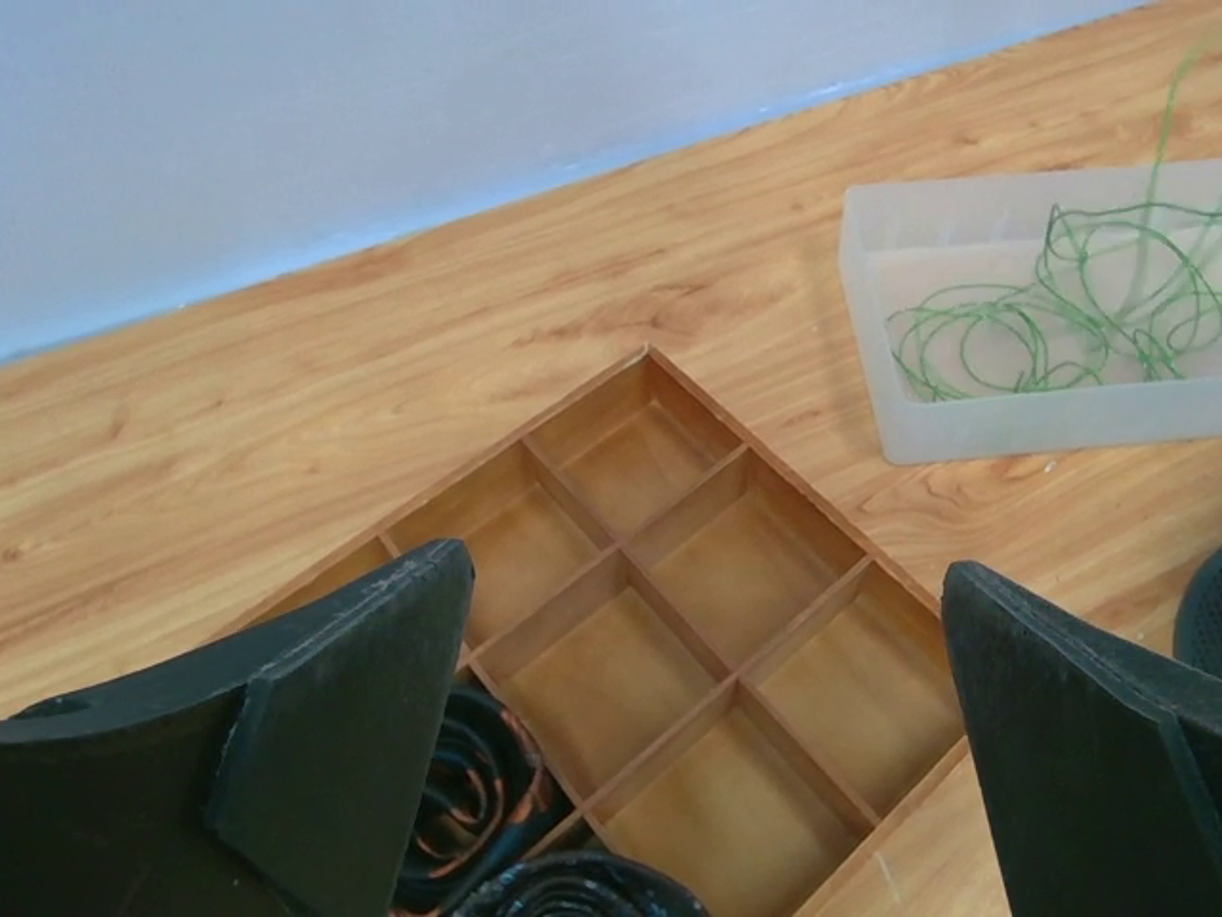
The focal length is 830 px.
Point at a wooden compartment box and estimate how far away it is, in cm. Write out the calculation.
Position in the image: (707, 648)
Edge pixels: (453, 481), (854, 849)
Apparent span = √((854 - 453)² + (849 - 481)²) = 544 px
Real span ≈ 25.8 cm
Distance from the camera = focal length × real span / apparent span = 830 × 25.8 / 544 = 39.4 cm
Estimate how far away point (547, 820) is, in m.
0.316
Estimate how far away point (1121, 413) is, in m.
0.440
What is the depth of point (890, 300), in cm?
52.7
